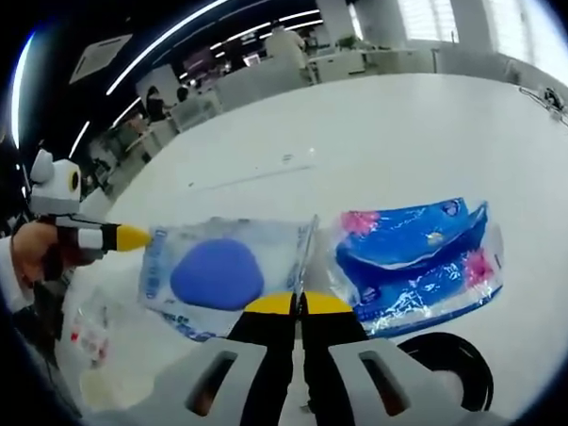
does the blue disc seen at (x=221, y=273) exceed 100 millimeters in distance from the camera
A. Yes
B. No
A
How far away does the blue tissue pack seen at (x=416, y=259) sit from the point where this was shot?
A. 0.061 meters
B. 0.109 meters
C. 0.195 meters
B
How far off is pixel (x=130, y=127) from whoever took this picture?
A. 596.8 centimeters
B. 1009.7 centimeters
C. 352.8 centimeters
C
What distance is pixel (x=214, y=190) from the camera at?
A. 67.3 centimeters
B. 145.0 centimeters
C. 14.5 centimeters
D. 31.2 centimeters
D
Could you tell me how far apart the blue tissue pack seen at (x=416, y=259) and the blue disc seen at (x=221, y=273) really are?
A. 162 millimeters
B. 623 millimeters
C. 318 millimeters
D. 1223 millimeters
A
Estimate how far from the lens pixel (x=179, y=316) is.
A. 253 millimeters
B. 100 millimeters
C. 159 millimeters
C
